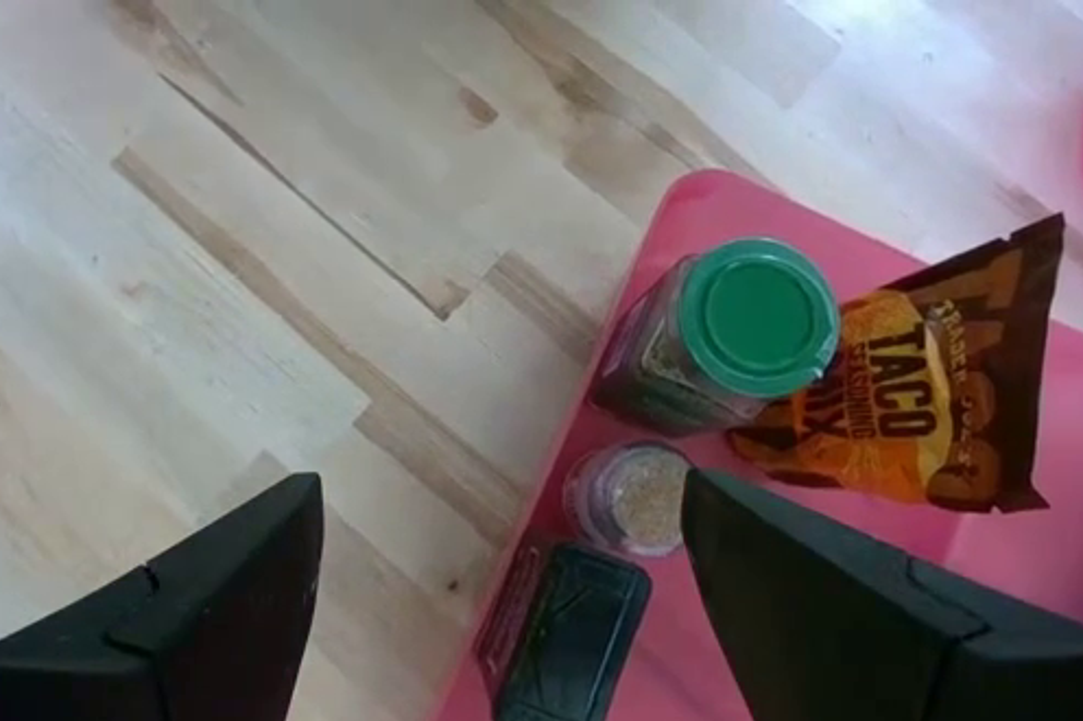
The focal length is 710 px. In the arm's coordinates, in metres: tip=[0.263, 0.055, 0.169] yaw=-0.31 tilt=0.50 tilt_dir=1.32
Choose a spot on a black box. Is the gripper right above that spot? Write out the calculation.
Black box: pixel (564, 643)
Going straight down, the gripper lands at: (494, 499)
Offset right in the image ≈ 0.018 m
Offset up in the image ≈ -0.039 m
Image right, in the arm's axes = (cos(yaw), sin(yaw)) = (cos(-0.31), sin(-0.31)) = (0.952, -0.305)
Image up, in the arm's axes = (-sin(yaw), cos(yaw)) = (0.305, 0.952)
Move = offset right × image right + offset up × image up = 0.018 × (0.952, -0.305) + (-0.039) × (0.305, 0.952) = (0.005, -0.043) m
Target = tip + move = (0.263, 0.055) + (0.005, -0.043) = (0.268, 0.012) m
Length of the move = √(0.005² + (-0.043)²) = 0.043 m
Lined up (within 0.02 m)? 0.043 ≥ 0.02, so no
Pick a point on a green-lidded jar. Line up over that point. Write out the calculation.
Green-lidded jar: pixel (732, 328)
Going straight down, the gripper lands at: (494, 499)
Offset right in the image ≈ 0.061 m
Offset up in the image ≈ 0.046 m
Image right, in the arm's axes = (cos(yaw), sin(yaw)) = (cos(-0.31), sin(-0.31)) = (0.952, -0.305)
Image up, in the arm's axes = (-sin(yaw), cos(yaw)) = (0.305, 0.952)
Move = offset right × image right + offset up × image up = 0.061 × (0.952, -0.305) + 0.046 × (0.305, 0.952) = (0.072, 0.025) m
Target = tip + move = (0.263, 0.055) + (0.072, 0.025) = (0.335, 0.080) m
Length of the move = √(0.072² + 0.025²) = 0.076 m
Lined up to begin with (within 0.02 m)? 0.076 ≥ 0.02, so no
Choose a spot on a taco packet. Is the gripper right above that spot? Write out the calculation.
Taco packet: pixel (929, 394)
Going straight down, the gripper lands at: (494, 499)
Offset right in the image ≈ 0.128 m
Offset up in the image ≈ 0.033 m
Image right, in the arm's axes = (cos(yaw), sin(yaw)) = (cos(-0.31), sin(-0.31)) = (0.952, -0.305)
Image up, in the arm's axes = (-sin(yaw), cos(yaw)) = (0.305, 0.952)
Move = offset right × image right + offset up × image up = 0.128 × (0.952, -0.305) + 0.033 × (0.305, 0.952) = (0.132, -0.008) m
Target = tip + move = (0.263, 0.055) + (0.132, -0.008) = (0.395, 0.047) m
Length of the move = √(0.132² + (-0.008)²) = 0.132 m
Lined up (within 0.02 m)? 0.132 ≥ 0.02, so no
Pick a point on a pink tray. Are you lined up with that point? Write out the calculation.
Pink tray: pixel (701, 678)
Going straight down, the gripper lands at: (494, 499)
Offset right in the image ≈ 0.083 m
Offset up in the image ≈ -0.070 m
Image right, in the arm's axes = (cos(yaw), sin(yaw)) = (cos(-0.31), sin(-0.31)) = (0.952, -0.305)
Image up, in the arm's axes = (-sin(yaw), cos(yaw)) = (0.305, 0.952)
Move = offset right × image right + offset up × image up = 0.083 × (0.952, -0.305) + (-0.070) × (0.305, 0.952) = (0.058, -0.092) m
Target = tip + move = (0.263, 0.055) + (0.058, -0.092) = (0.321, -0.037) m
Length of the move = √(0.058² + (-0.092)²) = 0.109 m
Lined up (within 0.02 m)? 0.109 ≥ 0.02, so no
